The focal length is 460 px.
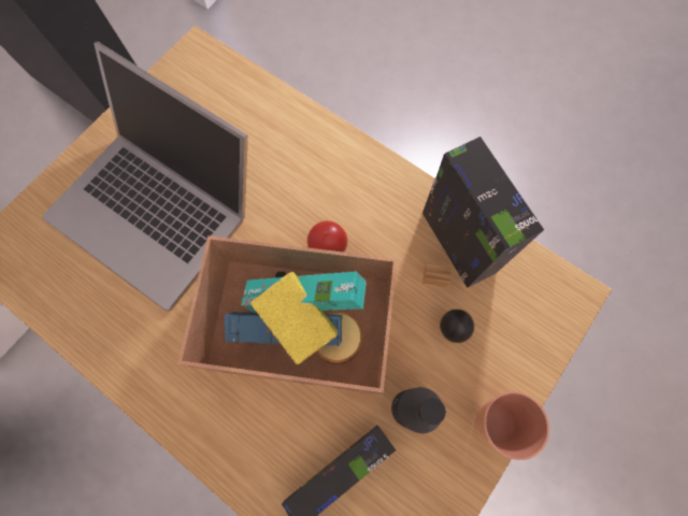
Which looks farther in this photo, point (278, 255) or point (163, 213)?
point (163, 213)

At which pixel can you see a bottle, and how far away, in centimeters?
[416, 410], 56.1 centimeters

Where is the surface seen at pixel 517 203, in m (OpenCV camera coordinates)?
(0.237, -0.074, 0.622)

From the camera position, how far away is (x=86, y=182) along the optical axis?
2.870 feet

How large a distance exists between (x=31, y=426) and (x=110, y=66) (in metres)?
1.15

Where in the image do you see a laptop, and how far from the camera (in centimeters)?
(155,185), 86.9 centimeters

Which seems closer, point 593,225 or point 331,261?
point 331,261

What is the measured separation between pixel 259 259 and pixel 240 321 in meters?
0.12

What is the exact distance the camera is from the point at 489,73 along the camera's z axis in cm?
170.9

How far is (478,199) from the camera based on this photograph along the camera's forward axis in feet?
2.05

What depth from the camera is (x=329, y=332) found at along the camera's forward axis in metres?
0.66

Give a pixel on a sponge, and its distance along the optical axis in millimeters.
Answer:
(294, 318), 662 millimeters

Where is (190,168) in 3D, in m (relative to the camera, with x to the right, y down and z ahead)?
(-0.279, -0.163, 0.829)

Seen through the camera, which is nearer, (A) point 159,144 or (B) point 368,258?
(B) point 368,258

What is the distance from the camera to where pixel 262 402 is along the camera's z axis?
758 mm

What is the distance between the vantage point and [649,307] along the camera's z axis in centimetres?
143.1

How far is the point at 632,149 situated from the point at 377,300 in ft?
4.34

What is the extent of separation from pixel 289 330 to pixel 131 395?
0.32 m

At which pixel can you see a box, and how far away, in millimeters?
[340,475], 688 millimeters

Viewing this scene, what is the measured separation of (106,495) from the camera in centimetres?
129.9

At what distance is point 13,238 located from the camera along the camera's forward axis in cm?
85.6
